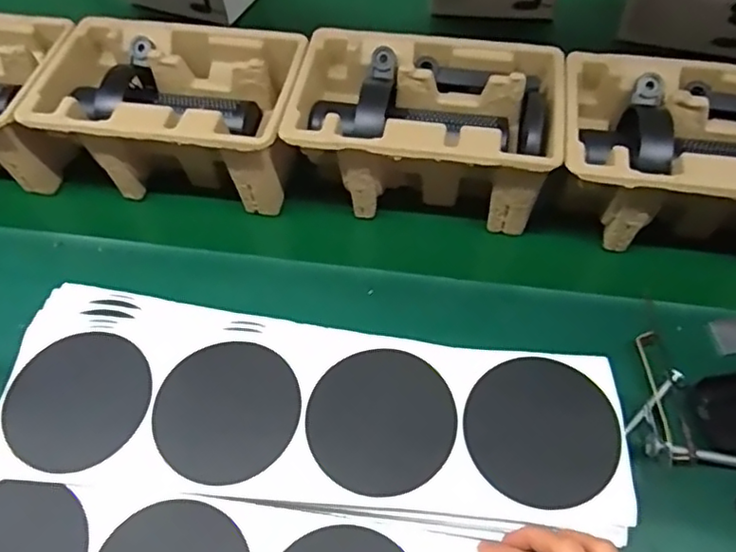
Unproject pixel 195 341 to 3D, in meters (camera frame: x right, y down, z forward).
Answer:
(-0.120, 0.046, 0.429)

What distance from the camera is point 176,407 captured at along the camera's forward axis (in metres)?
0.404

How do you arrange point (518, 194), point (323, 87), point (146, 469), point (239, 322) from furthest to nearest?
point (323, 87), point (518, 194), point (239, 322), point (146, 469)

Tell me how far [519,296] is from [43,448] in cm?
36.7

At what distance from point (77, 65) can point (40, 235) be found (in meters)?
0.159

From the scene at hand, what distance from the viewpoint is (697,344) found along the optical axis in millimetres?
483

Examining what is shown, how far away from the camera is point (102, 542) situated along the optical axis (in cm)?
36.4

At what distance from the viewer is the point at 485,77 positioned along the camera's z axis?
54.9 centimetres

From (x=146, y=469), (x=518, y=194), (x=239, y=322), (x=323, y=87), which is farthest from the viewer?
(x=323, y=87)

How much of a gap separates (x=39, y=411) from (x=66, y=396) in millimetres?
18

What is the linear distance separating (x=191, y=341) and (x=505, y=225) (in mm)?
292

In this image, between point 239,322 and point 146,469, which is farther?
point 239,322

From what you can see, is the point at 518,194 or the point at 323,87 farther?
the point at 323,87

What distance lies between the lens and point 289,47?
567 millimetres

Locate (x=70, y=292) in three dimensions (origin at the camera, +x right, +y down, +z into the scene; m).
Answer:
(-0.222, 0.012, 0.457)

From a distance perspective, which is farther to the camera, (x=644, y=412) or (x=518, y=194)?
(x=518, y=194)

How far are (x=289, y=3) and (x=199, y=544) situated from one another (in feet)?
2.209

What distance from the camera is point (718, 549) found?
16.47 inches

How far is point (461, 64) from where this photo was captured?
0.551 metres

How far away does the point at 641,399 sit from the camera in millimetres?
456

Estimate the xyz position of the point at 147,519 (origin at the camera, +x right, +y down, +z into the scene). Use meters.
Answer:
(-0.133, 0.147, 0.370)

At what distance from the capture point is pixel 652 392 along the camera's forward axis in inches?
18.03

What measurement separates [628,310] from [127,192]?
465mm
